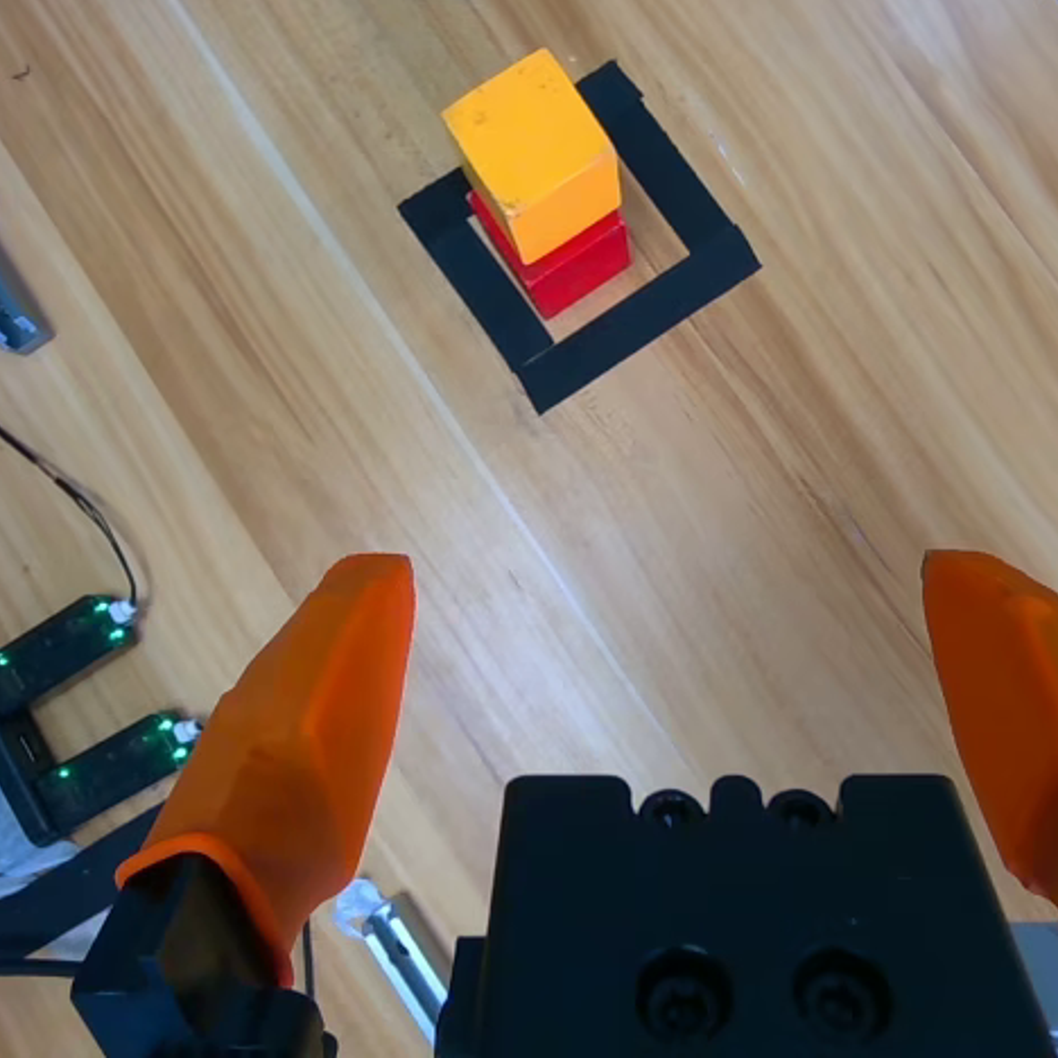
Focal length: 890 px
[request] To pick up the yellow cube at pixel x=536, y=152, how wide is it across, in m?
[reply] 0.040 m
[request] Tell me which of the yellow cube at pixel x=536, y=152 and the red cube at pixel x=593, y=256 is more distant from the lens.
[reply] The red cube
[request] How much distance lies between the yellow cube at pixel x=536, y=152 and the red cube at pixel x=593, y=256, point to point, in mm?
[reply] 54 mm
